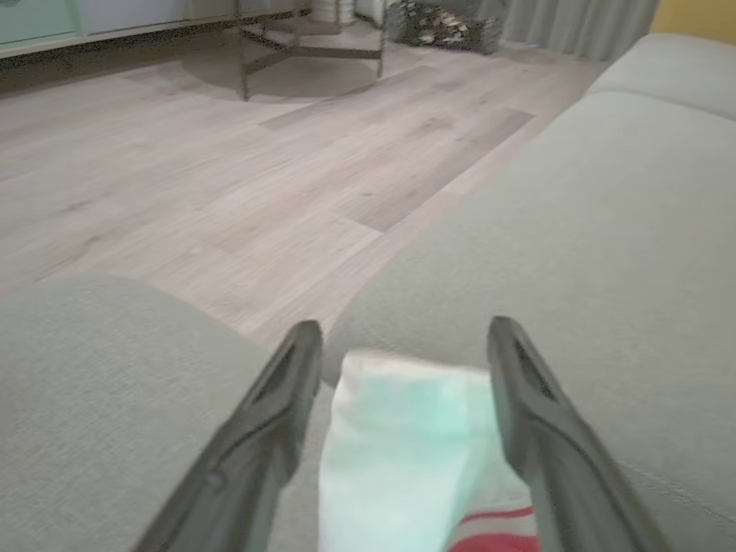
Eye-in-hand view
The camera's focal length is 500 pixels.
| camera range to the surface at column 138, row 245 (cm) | 116.6 |
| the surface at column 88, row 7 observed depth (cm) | 190.3 |
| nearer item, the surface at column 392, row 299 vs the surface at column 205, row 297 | surface at column 392, row 299 |
